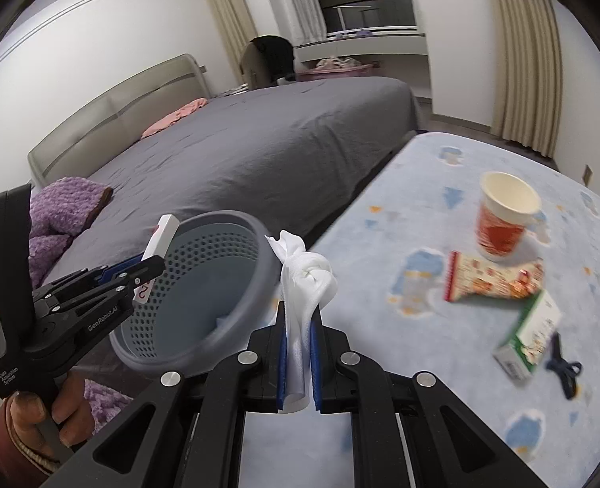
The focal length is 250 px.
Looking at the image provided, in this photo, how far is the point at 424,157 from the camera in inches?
15.13

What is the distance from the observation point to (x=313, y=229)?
73.7 cm

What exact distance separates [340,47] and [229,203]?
91.05 inches

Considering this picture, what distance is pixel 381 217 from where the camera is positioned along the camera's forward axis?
0.981 feet

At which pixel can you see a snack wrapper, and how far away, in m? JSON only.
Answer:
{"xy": [493, 281], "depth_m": 0.173}

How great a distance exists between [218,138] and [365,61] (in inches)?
88.72

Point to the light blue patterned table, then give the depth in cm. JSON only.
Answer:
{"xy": [467, 361], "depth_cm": 15.3}

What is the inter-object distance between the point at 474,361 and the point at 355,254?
169mm

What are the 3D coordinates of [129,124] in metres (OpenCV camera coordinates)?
(-1.516, -1.093, 1.596)

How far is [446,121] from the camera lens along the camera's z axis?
5.040ft

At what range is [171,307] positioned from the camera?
0.39m

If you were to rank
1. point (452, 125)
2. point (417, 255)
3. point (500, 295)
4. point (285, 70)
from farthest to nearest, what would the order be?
1. point (285, 70)
2. point (452, 125)
3. point (417, 255)
4. point (500, 295)

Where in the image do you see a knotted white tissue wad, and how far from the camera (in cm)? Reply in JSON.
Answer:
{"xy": [308, 274], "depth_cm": 13.9}

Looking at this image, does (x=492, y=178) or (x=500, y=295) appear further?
(x=492, y=178)

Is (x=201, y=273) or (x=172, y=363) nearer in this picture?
(x=172, y=363)

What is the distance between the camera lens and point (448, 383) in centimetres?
14.6

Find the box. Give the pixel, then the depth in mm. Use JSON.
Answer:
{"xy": [162, 237], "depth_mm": 198}

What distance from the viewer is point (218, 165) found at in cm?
50.6

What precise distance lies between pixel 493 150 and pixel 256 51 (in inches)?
75.89

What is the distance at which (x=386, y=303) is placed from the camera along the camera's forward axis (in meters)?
0.22

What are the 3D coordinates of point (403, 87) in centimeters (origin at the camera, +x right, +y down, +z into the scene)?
(46.5, -71.3, 86.5)
